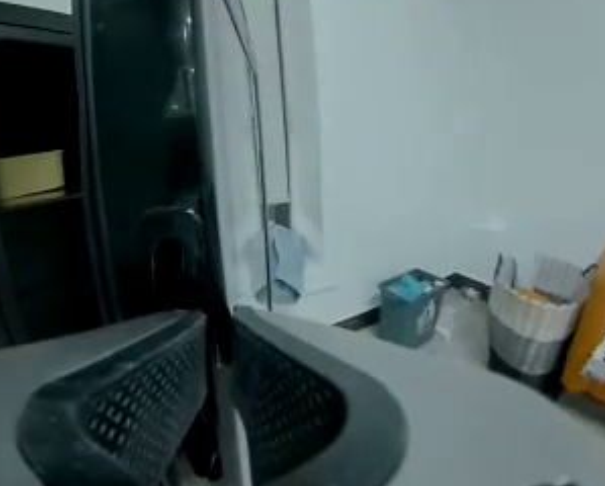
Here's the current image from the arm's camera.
measured depth of the point at x=448, y=108 ... 4.8ft
the point at x=411, y=276 → the point at x=355, y=138 length ... 2.2ft
the point at x=399, y=96 z-depth ... 4.1ft
the point at x=318, y=294 ↔ the point at x=292, y=173 distance ... 1.7ft
the point at x=318, y=294 depth (from camera) ... 4.2ft
